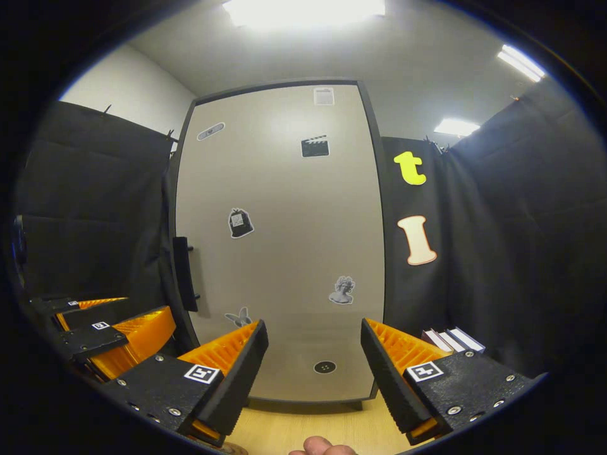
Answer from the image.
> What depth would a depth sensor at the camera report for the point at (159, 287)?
approx. 58.1 cm
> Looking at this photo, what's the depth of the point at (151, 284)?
approx. 56.3 cm
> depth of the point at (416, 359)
approx. 7.0 cm
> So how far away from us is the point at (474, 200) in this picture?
approx. 78.0 cm
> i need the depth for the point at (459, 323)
approx. 65.7 cm
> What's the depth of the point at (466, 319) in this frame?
approx. 63.1 cm
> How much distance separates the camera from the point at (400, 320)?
approx. 77.6 cm
